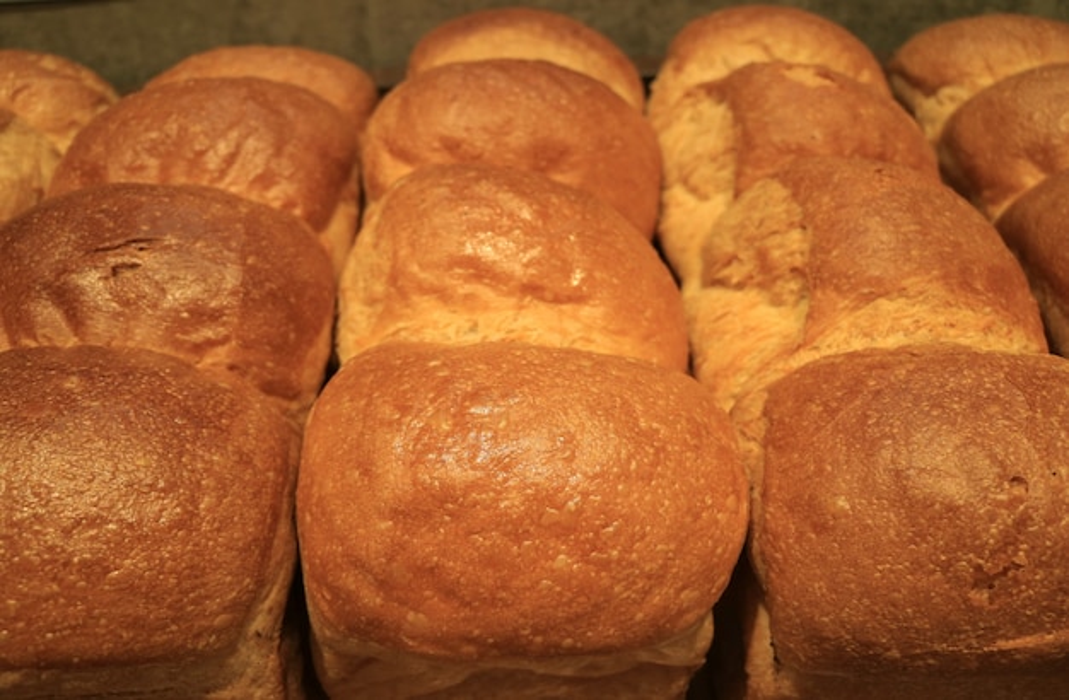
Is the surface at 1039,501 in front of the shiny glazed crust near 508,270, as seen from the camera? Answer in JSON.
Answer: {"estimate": true}
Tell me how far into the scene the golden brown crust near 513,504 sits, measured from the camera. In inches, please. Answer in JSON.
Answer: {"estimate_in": 13.0}
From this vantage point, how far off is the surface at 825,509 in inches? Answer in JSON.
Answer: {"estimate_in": 13.5}
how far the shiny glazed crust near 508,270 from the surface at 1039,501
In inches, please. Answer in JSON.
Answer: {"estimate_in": 6.8}
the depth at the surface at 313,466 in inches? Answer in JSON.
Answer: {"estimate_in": 13.9}
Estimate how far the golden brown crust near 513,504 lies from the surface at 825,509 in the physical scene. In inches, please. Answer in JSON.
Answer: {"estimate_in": 3.6}
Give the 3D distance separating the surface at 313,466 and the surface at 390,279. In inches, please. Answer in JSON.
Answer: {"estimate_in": 2.9}
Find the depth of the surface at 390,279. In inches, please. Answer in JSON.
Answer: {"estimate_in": 15.6}
